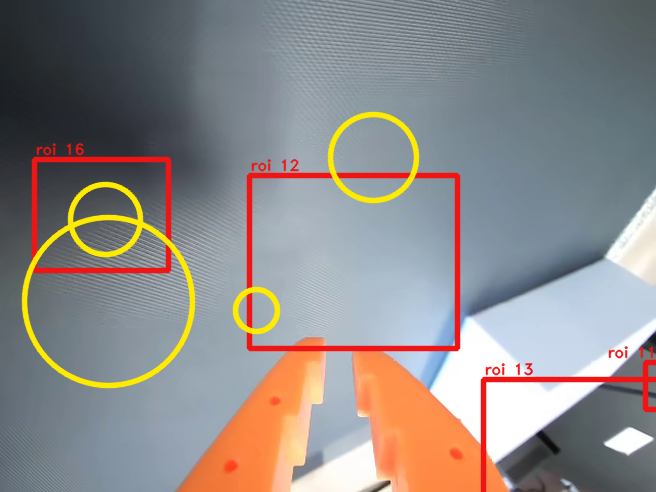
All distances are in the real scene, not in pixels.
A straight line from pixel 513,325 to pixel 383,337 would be 5.6 in long.
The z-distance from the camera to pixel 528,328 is 13.4 in.
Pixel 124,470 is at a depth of 8.9 in.
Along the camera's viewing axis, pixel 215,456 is 3.4 in out.
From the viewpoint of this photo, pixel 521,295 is 14.6 in away.
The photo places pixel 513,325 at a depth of 13.4 in.
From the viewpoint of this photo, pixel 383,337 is 11.2 in away.
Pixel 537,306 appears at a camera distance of 14.2 in.
